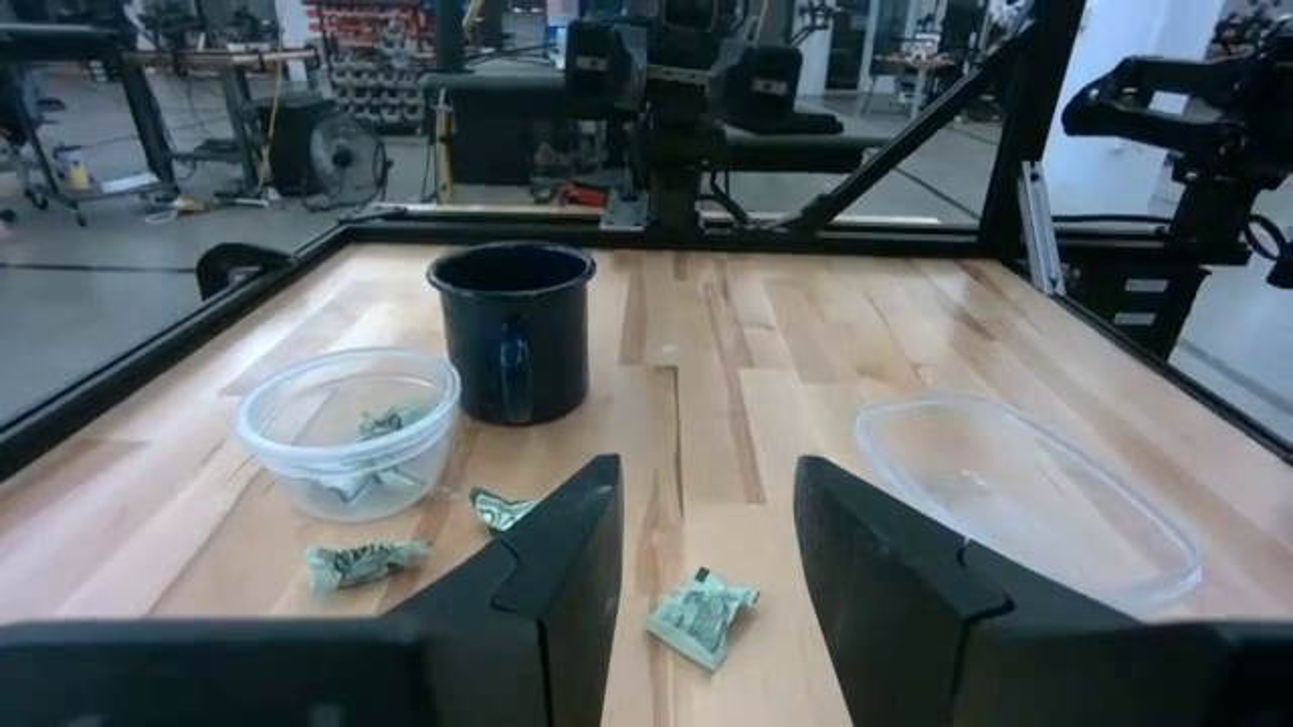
After rotating the image 360 degrees, does the black mug appear to the left of the green-and-white packet at 693,616?
=> Yes
Should I advise someone starting from the black mug to search to the right in the image for the green-and-white packet at 693,616?
=> Yes
If you swept your eyes up from the bottom edge of the picture, which of the black mug or the green-and-white packet at 693,616 would you come to first?
=> The green-and-white packet
In image coordinates where y increases downward, which object has the bigger y value: the black mug or the green-and-white packet at 693,616?
=> The green-and-white packet
